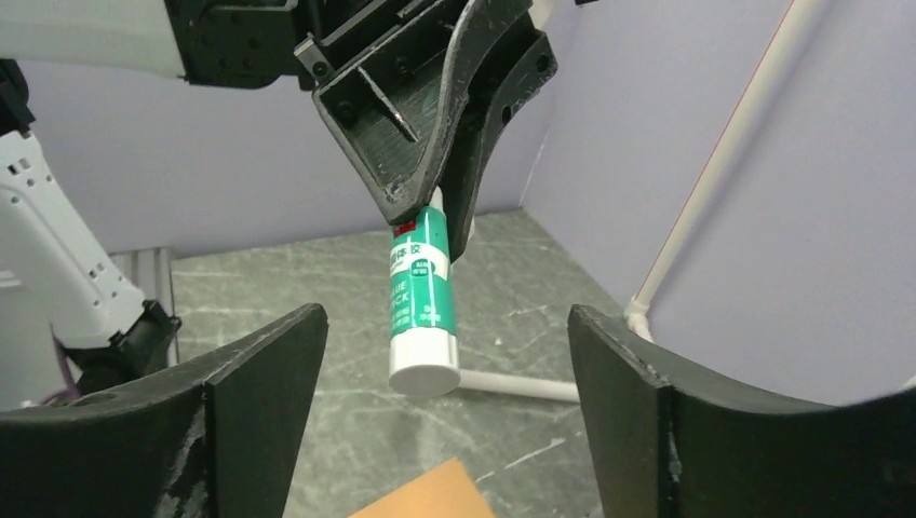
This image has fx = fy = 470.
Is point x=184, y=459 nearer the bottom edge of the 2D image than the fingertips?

yes

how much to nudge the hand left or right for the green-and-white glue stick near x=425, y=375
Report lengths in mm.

left: 5

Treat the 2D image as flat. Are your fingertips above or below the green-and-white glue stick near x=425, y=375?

above

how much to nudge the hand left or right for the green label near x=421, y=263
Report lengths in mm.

left: 8

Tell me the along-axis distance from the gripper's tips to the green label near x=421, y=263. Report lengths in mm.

7

